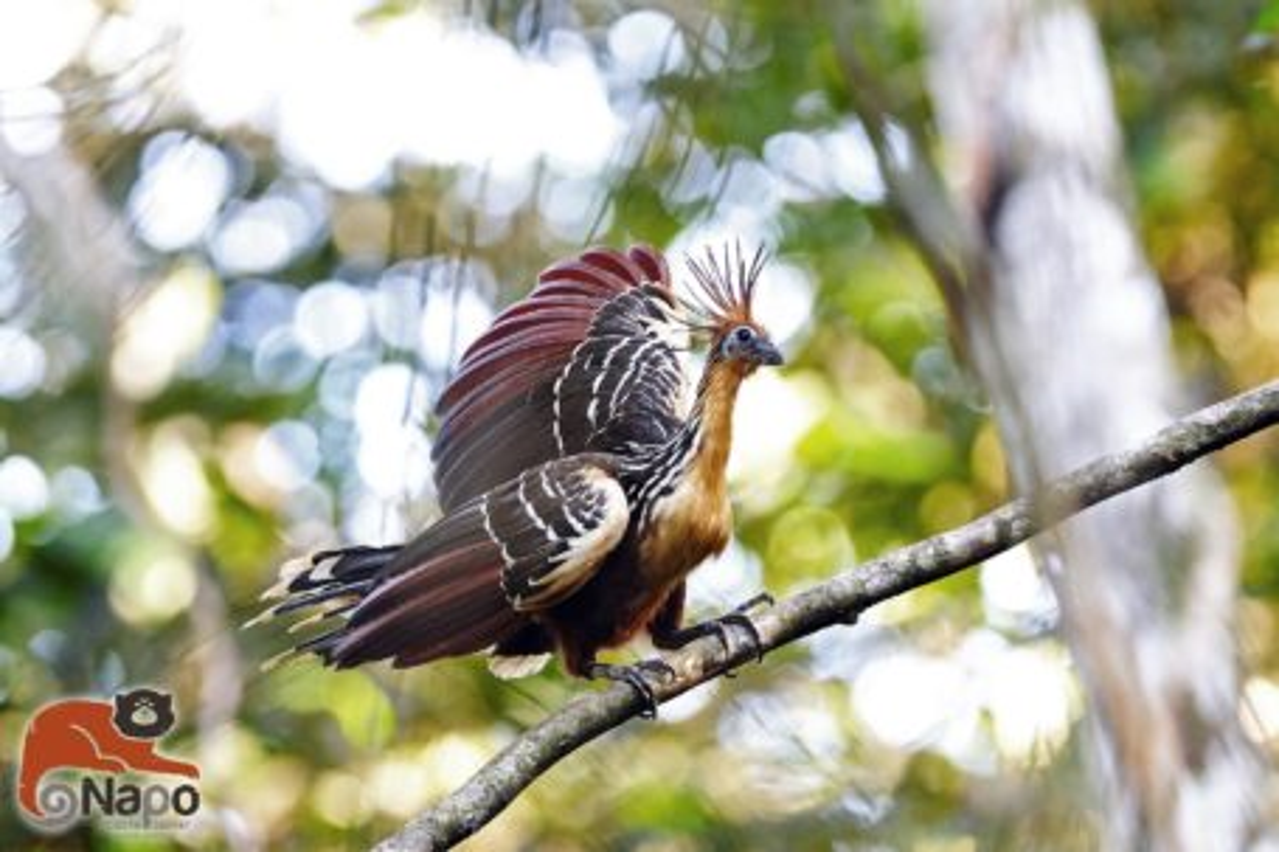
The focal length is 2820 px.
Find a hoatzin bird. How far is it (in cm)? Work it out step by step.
Location: (563, 479)
Opposite edges: (394, 665), (760, 254)
Span in the image = sqrt((760 - 394)^2 + (665 - 254)^2) = 550 px
Actual span ≈ 52.0 cm
Depth = focal length * actual span / span in the image = 2820 * 52.0 / 550 = 266.6 cm
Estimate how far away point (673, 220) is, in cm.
280.4
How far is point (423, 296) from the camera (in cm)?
270.2
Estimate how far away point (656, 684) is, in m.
2.695
